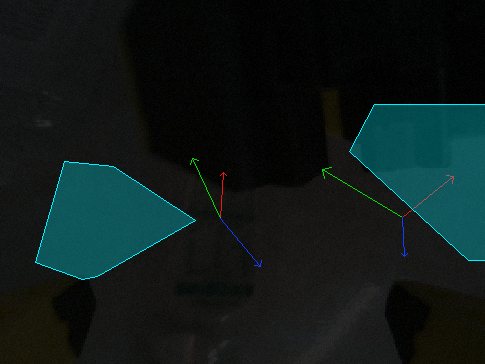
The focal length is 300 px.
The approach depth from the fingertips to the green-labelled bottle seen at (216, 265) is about 0.061 metres.
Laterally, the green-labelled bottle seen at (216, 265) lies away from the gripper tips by 0.013 metres to the left.
